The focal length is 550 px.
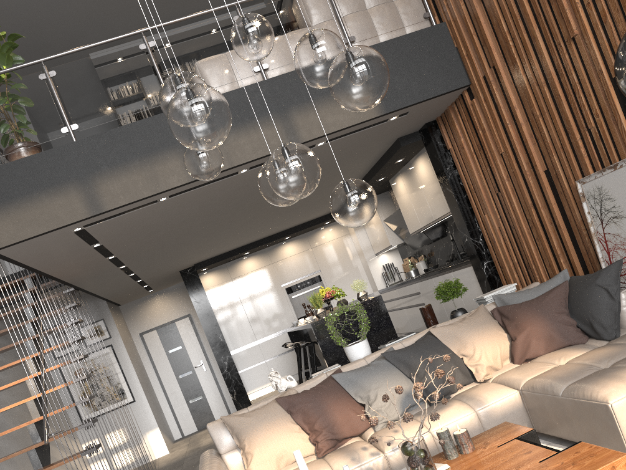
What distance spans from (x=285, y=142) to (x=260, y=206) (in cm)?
186

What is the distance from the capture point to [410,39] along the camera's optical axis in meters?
5.18

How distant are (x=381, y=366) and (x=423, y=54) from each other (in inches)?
114

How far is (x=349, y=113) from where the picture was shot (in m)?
4.95

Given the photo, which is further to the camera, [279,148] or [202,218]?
[202,218]

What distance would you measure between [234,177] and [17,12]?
164 inches

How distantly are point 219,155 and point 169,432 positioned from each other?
7907 millimetres

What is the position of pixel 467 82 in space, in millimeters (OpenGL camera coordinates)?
(1392, 1349, -5206)

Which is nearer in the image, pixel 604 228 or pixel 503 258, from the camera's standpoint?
pixel 604 228

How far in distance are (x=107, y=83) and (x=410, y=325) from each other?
18.1ft

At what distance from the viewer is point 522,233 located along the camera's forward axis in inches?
203

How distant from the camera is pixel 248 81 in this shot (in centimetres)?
495

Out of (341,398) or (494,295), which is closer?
(341,398)

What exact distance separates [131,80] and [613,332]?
4136 mm

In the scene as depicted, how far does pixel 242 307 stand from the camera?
9.12 metres

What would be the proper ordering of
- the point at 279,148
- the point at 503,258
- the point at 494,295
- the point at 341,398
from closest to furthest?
the point at 279,148, the point at 341,398, the point at 494,295, the point at 503,258

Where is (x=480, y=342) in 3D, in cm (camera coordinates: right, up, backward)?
(122, -78, -391)

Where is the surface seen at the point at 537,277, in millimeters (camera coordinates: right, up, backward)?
(2091, -394, -5097)

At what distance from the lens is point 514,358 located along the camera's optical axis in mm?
3879

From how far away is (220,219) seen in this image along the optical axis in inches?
250

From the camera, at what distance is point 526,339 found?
3859 millimetres

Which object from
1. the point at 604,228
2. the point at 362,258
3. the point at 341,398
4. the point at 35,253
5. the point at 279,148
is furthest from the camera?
the point at 362,258

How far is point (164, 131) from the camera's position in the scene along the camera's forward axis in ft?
15.2
